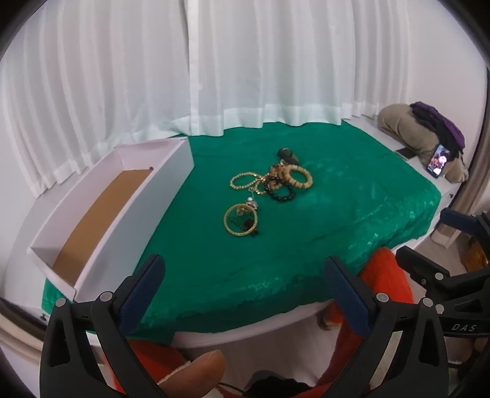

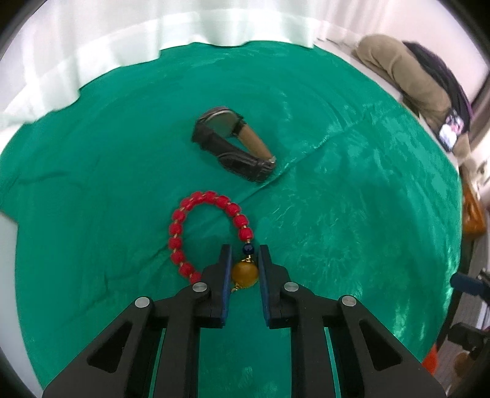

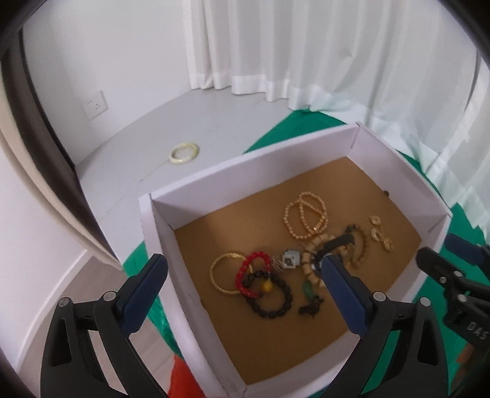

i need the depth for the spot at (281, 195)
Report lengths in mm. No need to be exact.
359 mm

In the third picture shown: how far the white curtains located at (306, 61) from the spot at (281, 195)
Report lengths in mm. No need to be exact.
470 mm

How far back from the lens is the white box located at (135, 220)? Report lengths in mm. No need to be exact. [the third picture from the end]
316 mm

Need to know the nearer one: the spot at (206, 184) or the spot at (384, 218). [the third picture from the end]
The spot at (384, 218)

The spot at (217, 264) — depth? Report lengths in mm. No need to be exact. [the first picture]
315 mm

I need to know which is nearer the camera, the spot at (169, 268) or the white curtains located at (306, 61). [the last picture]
The spot at (169, 268)

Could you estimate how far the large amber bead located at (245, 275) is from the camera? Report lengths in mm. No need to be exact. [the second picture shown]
110 mm

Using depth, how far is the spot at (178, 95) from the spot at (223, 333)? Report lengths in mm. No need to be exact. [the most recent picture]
926 mm

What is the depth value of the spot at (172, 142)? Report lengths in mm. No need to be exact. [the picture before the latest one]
165 mm

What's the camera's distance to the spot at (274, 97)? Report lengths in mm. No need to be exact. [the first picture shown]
730 mm

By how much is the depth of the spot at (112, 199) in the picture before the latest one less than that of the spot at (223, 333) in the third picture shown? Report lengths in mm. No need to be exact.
86 mm

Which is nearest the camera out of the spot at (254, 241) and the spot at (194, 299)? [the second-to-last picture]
The spot at (194, 299)

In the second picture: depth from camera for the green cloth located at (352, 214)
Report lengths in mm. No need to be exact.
150 mm

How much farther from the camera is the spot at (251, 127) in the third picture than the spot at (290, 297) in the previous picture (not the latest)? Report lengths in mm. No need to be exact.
464 mm

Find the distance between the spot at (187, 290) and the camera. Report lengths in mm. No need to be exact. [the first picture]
279 mm

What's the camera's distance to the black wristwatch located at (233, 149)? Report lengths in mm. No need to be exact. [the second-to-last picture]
137 mm

